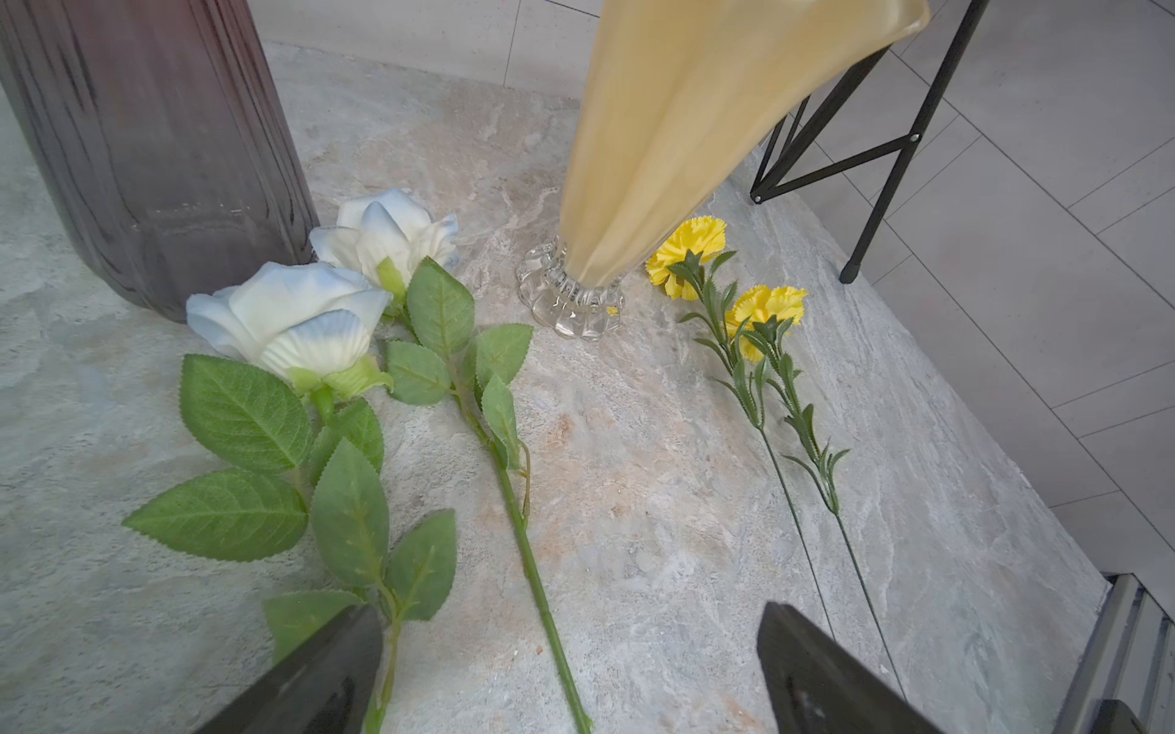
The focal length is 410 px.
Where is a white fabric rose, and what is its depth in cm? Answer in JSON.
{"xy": [295, 322], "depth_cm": 18.0}
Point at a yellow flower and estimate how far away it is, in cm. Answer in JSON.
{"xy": [699, 235], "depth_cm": 35.3}
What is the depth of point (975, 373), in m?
0.564
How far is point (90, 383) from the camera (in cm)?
18.5
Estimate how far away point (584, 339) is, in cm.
30.8
